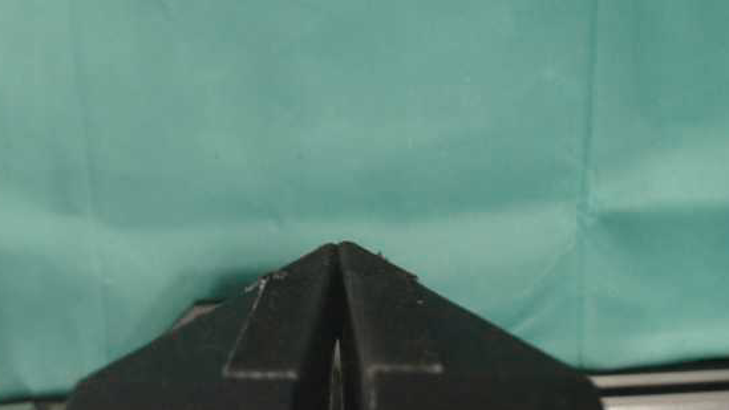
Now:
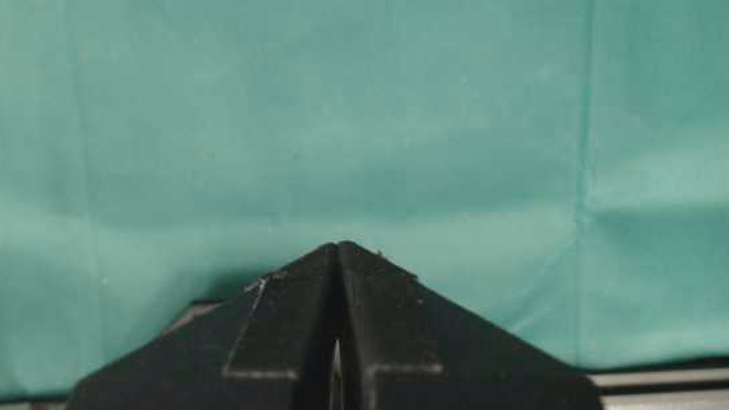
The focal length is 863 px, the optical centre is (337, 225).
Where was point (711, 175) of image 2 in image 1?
[714, 176]
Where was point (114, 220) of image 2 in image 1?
[116, 221]
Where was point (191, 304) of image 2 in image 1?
[193, 304]
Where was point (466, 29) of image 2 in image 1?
[469, 30]
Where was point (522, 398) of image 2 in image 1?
on the gripper
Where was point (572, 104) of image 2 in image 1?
[575, 104]
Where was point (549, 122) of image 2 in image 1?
[551, 123]
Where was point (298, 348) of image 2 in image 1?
on the gripper
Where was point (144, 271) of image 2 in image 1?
[146, 271]
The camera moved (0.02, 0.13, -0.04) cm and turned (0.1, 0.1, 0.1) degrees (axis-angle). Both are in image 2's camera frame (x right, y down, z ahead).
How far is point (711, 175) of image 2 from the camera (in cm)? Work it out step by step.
Same point in image 1: (714, 176)
Lens distortion: small
Without the rotation = (714, 176) rotated by (-0.1, -0.1, -0.1) degrees = (712, 177)
Disparity in y = 177 − 175 = 2 px, too small to triangulate
Depth by eye ≈ 41.9 cm
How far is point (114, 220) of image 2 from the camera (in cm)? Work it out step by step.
Same point in image 1: (116, 221)
Lens distortion: small
Without the rotation = (116, 221) rotated by (-0.1, -0.1, -0.1) degrees = (114, 223)
Disparity in y = 223 − 220 = 3 px, too small to triangulate
Depth by eye ≈ 43.9 cm
